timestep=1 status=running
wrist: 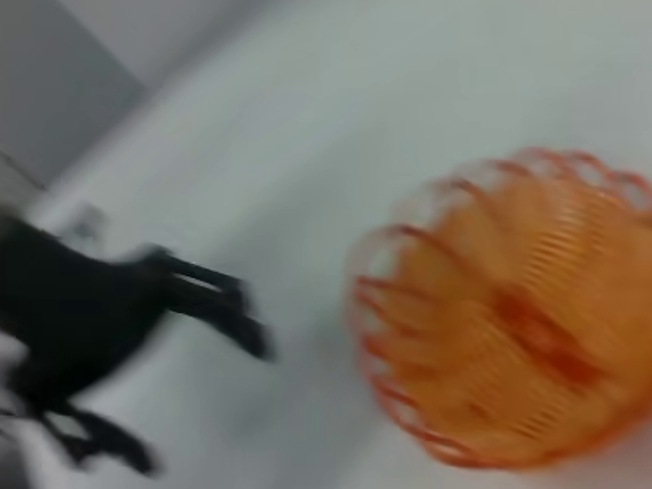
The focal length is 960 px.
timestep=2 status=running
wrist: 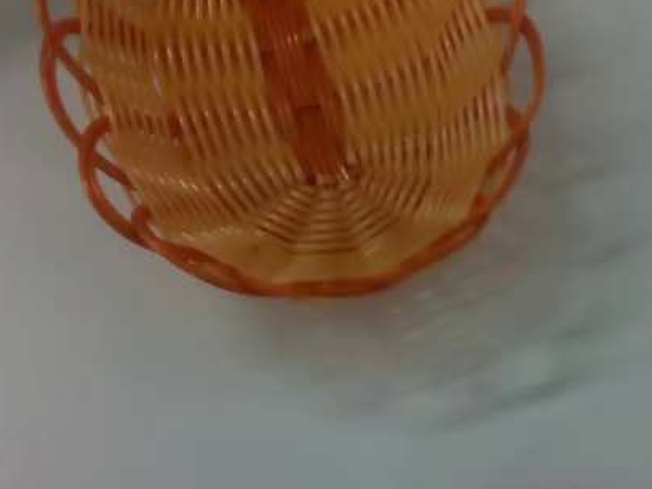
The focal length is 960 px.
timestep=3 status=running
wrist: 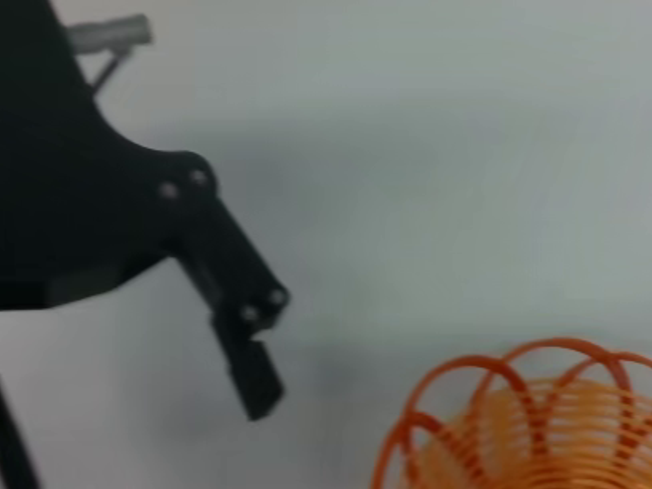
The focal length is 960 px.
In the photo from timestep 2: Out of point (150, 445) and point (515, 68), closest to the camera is point (150, 445).
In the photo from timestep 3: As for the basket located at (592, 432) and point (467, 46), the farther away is point (467, 46).
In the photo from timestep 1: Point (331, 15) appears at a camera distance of 75.5 cm.
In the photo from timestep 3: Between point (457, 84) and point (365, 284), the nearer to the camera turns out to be point (365, 284).
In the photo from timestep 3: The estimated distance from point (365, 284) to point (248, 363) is 12.2 cm.
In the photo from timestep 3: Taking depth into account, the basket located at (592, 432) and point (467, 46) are 24.9 cm apart.
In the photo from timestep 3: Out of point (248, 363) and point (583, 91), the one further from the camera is point (583, 91).
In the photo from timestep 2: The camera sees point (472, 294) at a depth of 26.8 cm.
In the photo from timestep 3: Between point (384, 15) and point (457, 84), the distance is 7.3 cm.
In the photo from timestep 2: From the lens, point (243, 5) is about 30.1 cm away.
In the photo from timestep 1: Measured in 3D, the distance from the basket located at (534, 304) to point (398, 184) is 16.3 cm.
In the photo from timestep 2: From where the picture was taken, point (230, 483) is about 25.1 cm away.
